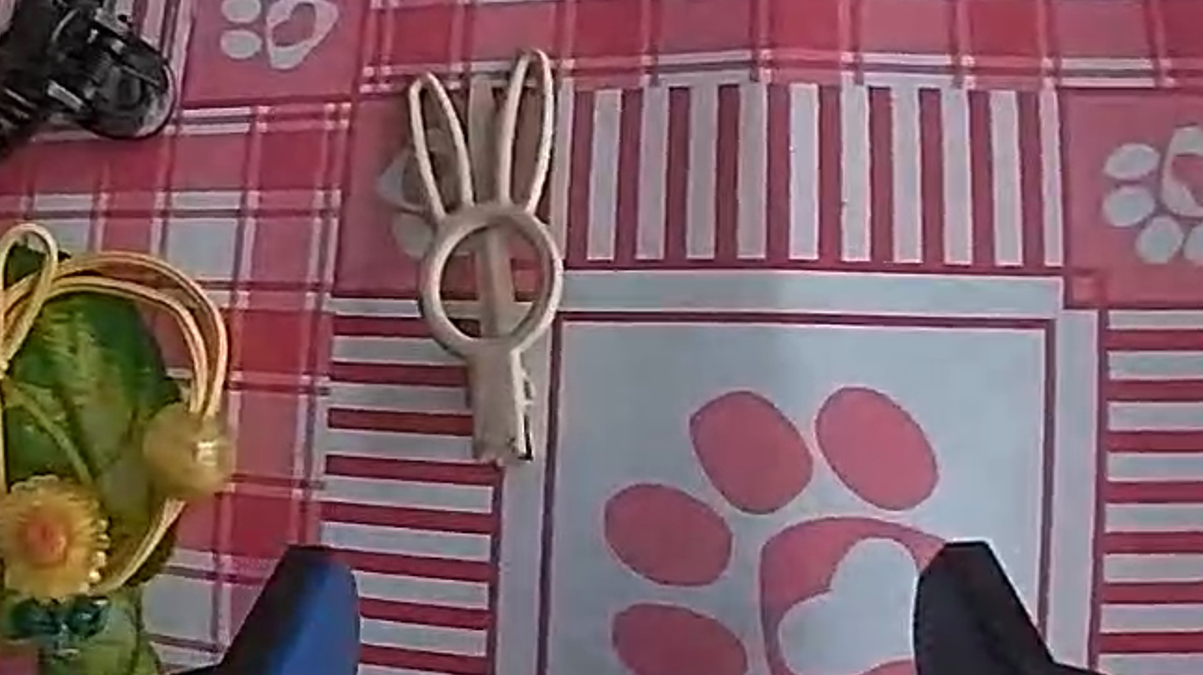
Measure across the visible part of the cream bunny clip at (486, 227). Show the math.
True size ≈ 5.1 cm
Endpoints: (482, 84), (494, 461)
Size in pixels = √((494 - 482)² + (461 - 84)²) = 377 px
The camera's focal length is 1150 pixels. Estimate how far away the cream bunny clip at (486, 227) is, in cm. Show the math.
Depth = focal length · true size / size in pixels = 1150 · 5.1 / 377 = 15.6 cm
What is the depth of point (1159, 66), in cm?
14.0
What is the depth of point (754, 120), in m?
0.148
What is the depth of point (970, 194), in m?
0.143
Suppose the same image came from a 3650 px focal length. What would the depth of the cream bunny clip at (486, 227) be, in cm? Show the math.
Depth = focal length · true size / size in pixels = 3650 · 5.1 / 377 = 49.4 cm
